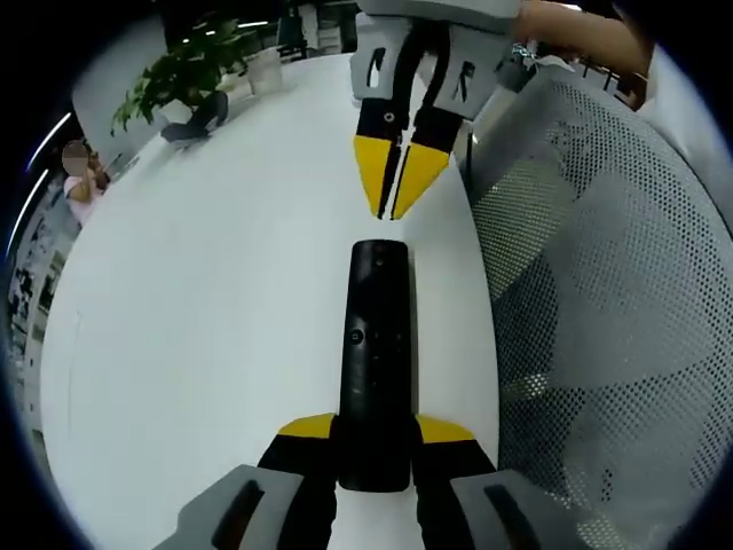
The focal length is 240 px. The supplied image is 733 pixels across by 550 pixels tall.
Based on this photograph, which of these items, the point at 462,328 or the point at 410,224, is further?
the point at 410,224

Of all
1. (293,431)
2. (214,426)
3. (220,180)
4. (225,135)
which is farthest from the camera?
(225,135)

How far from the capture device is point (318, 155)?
0.801 feet

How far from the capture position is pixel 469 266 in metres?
0.17

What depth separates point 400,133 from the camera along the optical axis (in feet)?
0.37

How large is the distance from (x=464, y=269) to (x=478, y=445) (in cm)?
12.7

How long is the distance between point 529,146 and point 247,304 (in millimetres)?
269

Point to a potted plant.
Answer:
(172, 81)

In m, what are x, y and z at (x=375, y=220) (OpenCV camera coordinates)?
(-0.003, -0.061, 0.194)

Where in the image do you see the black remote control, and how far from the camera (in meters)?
[377, 355], 0.125 meters

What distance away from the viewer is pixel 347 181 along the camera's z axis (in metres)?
0.22

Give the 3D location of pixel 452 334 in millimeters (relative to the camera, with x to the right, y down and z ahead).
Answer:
(48, 26, 151)

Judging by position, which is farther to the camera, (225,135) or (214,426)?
(225,135)

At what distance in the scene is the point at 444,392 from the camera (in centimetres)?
13.6

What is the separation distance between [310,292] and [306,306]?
11 mm

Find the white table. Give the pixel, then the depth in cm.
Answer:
(207,288), 17.1 cm

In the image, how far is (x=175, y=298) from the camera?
0.17 meters

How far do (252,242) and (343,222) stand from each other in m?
0.08

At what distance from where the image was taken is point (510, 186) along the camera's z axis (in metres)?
0.18

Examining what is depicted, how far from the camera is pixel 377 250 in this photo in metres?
0.15
